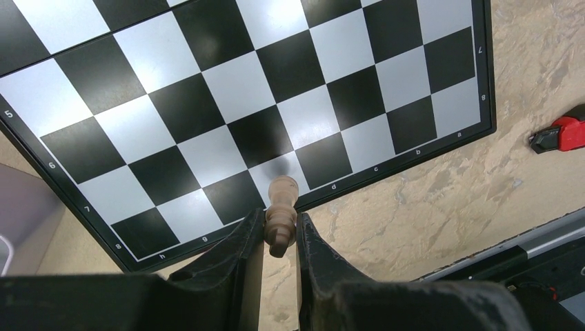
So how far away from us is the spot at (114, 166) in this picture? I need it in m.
0.174 m.

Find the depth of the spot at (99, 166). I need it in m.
0.172 m.

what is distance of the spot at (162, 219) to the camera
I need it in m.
0.193 m.

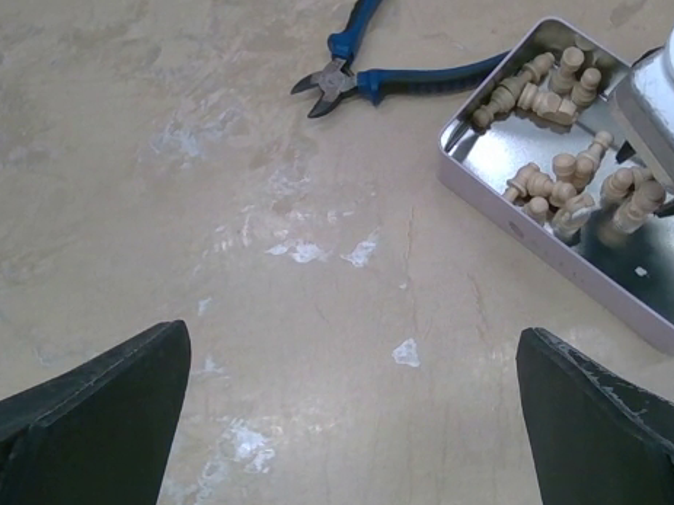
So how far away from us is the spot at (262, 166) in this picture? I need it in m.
0.432 m.

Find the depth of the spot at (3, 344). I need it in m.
0.431 m.

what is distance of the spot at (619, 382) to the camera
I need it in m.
0.104 m.

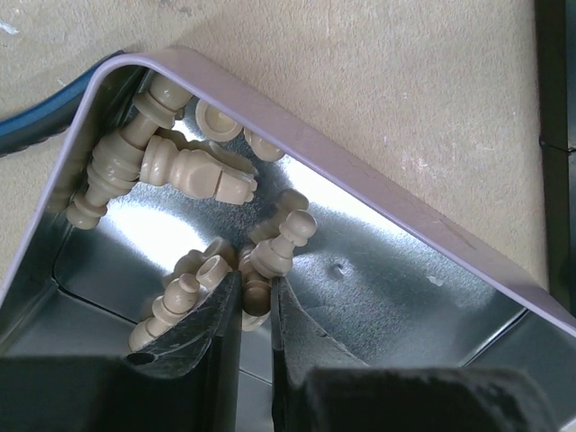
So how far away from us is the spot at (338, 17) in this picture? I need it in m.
0.127 m.

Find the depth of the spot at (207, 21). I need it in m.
0.125 m.

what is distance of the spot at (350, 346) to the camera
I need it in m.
0.187 m.

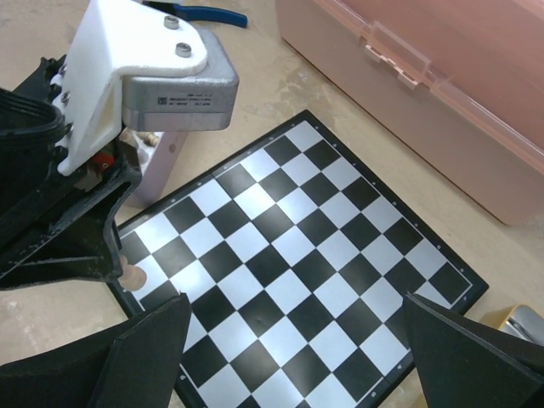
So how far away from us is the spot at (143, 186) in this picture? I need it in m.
0.374 m.

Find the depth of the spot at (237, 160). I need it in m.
0.413 m.

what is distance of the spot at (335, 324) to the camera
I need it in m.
0.333 m.

